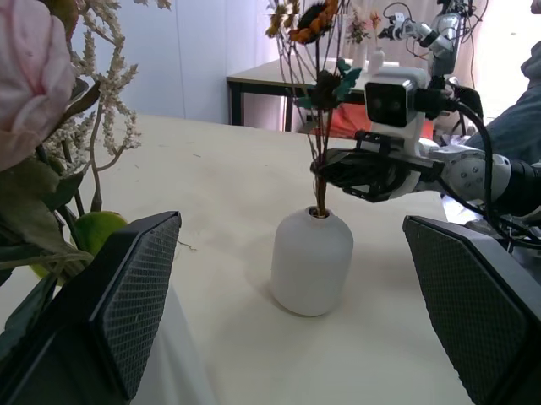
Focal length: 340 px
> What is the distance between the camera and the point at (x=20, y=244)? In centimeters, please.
roughly 7.7 cm
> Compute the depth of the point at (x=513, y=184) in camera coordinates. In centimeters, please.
roughly 33.9 cm
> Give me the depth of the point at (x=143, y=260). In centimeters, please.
roughly 7.4 cm
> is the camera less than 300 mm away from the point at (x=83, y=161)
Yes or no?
yes
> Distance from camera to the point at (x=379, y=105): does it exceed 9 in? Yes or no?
yes
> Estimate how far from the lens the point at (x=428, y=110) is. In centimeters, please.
roughly 26.7 cm
